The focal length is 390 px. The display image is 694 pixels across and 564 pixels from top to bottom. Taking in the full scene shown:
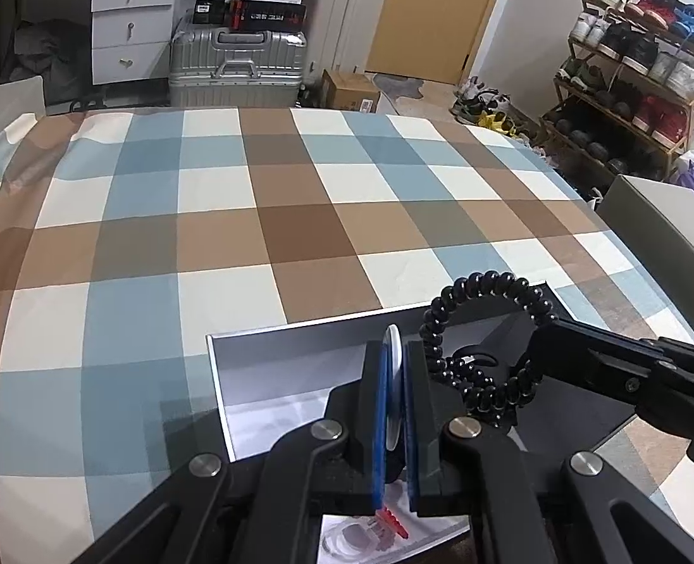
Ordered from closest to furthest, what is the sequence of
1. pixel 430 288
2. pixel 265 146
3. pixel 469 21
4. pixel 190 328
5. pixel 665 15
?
pixel 190 328 → pixel 430 288 → pixel 265 146 → pixel 665 15 → pixel 469 21

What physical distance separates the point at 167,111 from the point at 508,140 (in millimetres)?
476

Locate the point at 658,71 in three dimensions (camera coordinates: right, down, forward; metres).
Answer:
(1.096, -0.750, 0.905)

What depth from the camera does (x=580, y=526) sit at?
0.161ft

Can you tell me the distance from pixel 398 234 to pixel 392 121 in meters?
0.23

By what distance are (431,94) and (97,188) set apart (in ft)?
6.71

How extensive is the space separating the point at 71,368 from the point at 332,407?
175 mm

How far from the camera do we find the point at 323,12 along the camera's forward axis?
4.045 ft

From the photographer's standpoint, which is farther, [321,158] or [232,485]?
[321,158]

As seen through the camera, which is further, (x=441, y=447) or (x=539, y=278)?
(x=539, y=278)

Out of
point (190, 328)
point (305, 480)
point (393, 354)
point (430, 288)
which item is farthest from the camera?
point (430, 288)

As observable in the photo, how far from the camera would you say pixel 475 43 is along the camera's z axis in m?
2.00

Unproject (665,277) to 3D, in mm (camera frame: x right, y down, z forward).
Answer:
(401, 1, 373)

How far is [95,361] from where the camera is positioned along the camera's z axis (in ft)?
0.60

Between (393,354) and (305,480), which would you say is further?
(393,354)

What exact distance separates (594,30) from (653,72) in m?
0.31

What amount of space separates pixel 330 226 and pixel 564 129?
5.150 feet

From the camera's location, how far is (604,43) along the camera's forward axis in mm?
1040

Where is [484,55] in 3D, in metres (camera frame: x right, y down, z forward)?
(0.849, -1.445, 2.070)

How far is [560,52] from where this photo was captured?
1558 millimetres

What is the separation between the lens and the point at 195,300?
22.7 centimetres

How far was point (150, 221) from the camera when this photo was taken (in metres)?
0.26

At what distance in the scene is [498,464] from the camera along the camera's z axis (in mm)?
65
